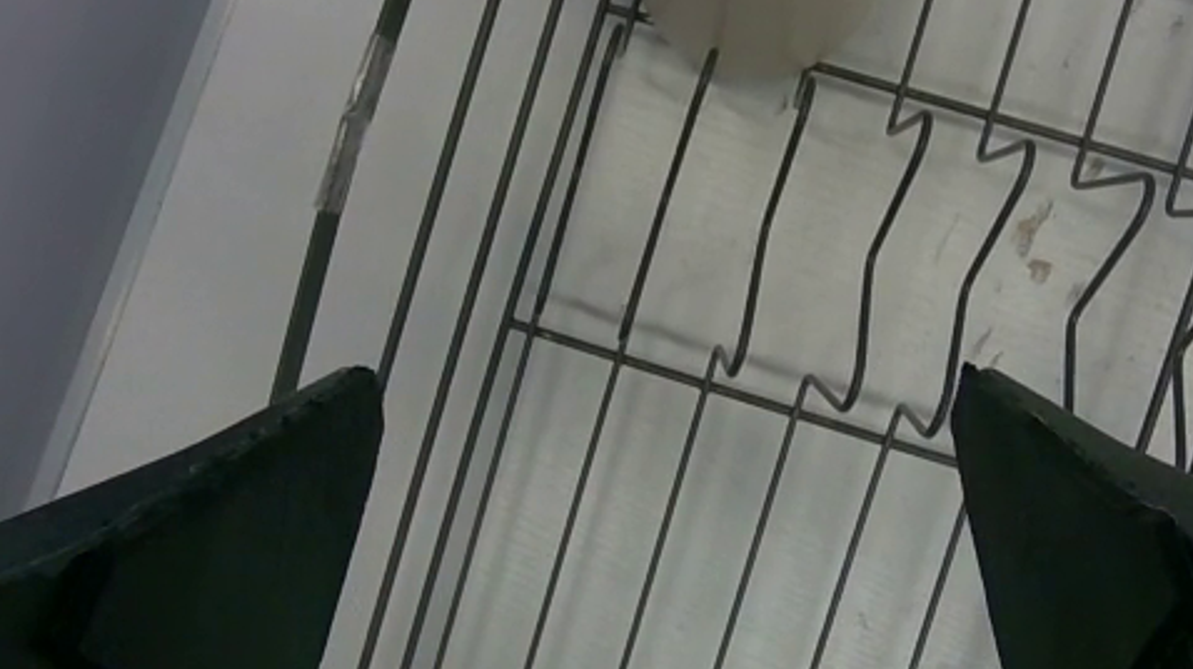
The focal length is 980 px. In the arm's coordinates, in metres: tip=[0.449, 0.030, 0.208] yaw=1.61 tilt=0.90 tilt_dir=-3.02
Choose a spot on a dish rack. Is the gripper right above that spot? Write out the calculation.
Dish rack: at (677, 635)
Where the gripper would land: (739, 381)
Gap right in the picture: about -0.023 m
Gap up in the picture: about -0.090 m
Picture right, in the arm's axes = (cos(yaw), sin(yaw)) = (cos(1.61), sin(1.61)) = (-0.039, 0.999)
Picture up, in the arm's axes = (-sin(yaw), cos(yaw)) = (-0.999, -0.039)
Move = gap right * picture right + gap up * picture up = -0.023 * (-0.039, 0.999) + (-0.090) * (-0.999, -0.039) = (0.091, -0.019) m
Goal = tip + move = (0.449, 0.030) + (0.091, -0.019) = (0.540, 0.011) m
Length of the move = sqrt(0.091^2 + (-0.019)^2) = 0.093 m
Lined up (within 0.02 m)? 0.093 >= 0.02, so no
